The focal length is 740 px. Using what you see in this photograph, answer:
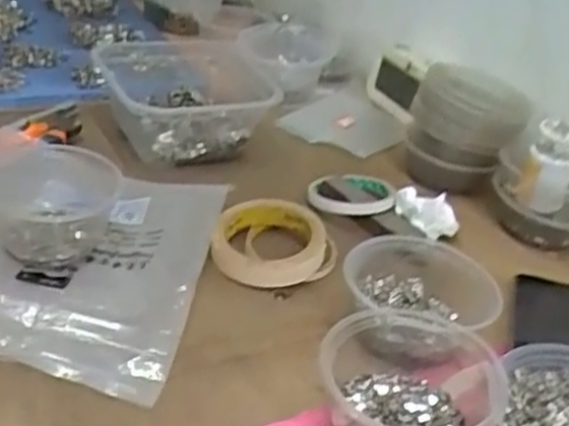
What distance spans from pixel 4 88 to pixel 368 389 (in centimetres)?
55.1

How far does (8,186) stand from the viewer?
2.091ft

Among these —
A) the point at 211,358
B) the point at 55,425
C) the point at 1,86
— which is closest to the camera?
the point at 55,425

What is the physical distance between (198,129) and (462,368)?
1.183 feet

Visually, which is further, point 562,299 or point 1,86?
point 1,86

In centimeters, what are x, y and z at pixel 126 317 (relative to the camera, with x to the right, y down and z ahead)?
(-11.8, 7.8, 54.6)

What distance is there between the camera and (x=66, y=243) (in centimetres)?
59.3

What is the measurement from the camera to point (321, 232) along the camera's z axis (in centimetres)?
63.2

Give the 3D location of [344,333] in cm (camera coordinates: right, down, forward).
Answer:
(4.0, 7.9, 48.8)

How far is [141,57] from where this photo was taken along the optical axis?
0.835 metres

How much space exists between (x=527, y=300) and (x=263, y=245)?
266 millimetres

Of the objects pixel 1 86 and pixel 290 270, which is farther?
pixel 1 86

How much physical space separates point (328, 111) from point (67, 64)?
0.316m

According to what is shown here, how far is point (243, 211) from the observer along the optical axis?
658mm

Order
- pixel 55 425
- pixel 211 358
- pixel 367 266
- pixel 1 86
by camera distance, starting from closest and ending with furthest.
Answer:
pixel 55 425
pixel 211 358
pixel 367 266
pixel 1 86

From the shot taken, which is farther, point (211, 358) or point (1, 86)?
point (1, 86)

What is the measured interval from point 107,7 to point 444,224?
608mm

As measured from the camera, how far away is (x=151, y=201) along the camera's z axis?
2.207ft

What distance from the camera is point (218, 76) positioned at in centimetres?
87.0

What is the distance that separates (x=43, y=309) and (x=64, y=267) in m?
0.050

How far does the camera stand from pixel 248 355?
546 mm

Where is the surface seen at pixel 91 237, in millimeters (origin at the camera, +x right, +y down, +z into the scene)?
(-161, 21, 610)

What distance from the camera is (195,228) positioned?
0.626m
